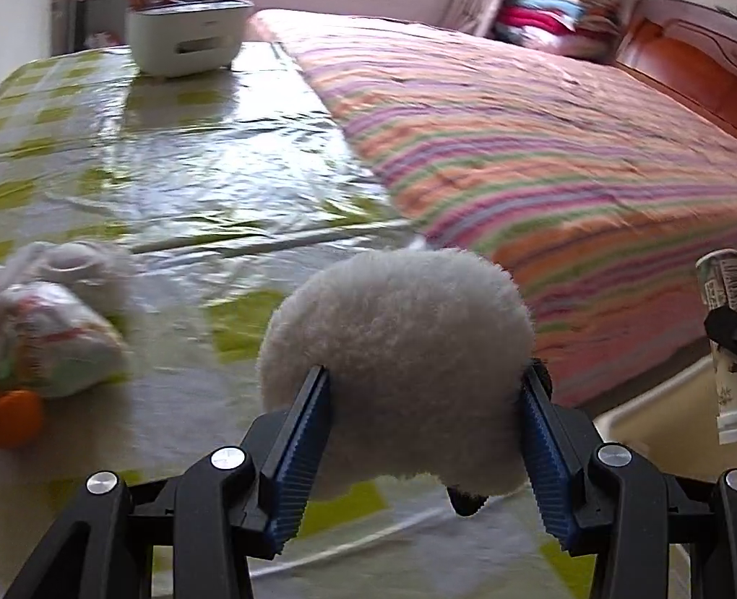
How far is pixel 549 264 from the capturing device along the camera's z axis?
1.333 feet

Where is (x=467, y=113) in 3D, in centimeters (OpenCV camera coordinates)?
(15.2, -29.1, 64.3)

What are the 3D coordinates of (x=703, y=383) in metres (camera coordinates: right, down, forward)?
(0.290, 0.082, 0.305)

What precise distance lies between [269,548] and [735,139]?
2.252 meters

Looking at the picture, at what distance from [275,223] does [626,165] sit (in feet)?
1.989

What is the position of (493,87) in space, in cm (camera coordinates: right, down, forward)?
(25.9, -44.9, 83.7)

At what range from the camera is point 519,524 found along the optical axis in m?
0.198

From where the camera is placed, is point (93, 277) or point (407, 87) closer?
point (93, 277)

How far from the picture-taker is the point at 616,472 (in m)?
0.067

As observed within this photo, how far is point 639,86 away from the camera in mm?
1664

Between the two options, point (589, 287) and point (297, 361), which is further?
point (589, 287)

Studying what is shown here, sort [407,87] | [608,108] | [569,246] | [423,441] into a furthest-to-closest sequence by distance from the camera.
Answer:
[608,108]
[407,87]
[569,246]
[423,441]

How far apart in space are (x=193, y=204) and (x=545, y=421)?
1.148 ft

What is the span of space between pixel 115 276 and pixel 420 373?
0.715 ft

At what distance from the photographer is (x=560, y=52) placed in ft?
6.834

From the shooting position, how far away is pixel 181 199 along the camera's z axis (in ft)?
1.193

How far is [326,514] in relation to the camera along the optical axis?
0.194 meters

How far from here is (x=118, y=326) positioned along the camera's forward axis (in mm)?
252

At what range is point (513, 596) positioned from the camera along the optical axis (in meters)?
0.168

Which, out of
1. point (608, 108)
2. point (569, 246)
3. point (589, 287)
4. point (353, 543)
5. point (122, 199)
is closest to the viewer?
point (353, 543)

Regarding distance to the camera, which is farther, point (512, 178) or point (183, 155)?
point (512, 178)

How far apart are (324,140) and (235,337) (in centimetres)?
31.1

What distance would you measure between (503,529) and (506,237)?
0.282 metres
